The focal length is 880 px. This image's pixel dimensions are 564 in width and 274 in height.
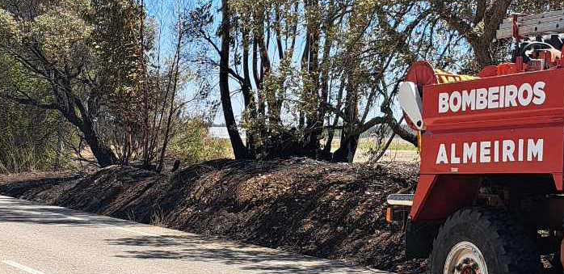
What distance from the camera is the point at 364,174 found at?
17.0m

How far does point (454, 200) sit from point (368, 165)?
10195mm

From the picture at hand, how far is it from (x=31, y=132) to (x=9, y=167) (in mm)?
1921

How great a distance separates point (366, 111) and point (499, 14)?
470 centimetres

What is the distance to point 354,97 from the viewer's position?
17.1 meters

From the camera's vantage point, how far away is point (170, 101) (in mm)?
26225

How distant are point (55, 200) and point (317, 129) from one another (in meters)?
9.16

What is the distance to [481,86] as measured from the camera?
24.1 ft

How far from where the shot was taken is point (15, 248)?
532 inches

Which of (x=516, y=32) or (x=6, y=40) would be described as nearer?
(x=516, y=32)

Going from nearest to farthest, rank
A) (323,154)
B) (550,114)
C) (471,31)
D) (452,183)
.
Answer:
(550,114), (452,183), (471,31), (323,154)

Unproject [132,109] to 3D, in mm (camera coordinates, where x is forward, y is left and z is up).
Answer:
(25611, 4273, 790)

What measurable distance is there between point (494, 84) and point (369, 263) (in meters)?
6.19

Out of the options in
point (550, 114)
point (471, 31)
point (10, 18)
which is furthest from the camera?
point (10, 18)

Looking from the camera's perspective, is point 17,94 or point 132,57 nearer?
point 132,57

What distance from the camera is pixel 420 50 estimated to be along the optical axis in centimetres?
1579

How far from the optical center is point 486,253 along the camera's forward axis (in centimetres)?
705

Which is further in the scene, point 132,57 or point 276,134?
point 132,57

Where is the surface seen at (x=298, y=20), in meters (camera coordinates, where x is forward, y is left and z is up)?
(16.55, -0.31, 2.18)

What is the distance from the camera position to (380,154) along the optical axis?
62.2 feet

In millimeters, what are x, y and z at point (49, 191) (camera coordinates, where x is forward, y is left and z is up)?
(26022, 6673, -1577)

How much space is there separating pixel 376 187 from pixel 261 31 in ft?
13.5

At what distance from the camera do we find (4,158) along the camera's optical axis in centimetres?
3719
